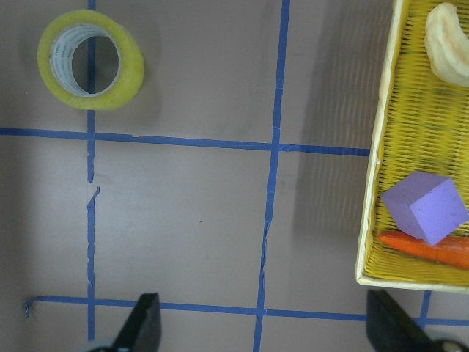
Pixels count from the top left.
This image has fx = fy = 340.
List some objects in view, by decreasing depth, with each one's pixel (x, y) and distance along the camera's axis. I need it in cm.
1. yellow basket: [422, 119], 43.9 cm
2. orange carrot: [453, 251], 43.3 cm
3. yellow tape roll: [58, 43], 39.5 cm
4. purple cube: [429, 207], 38.7 cm
5. pale yellow banana: [446, 45], 38.5 cm

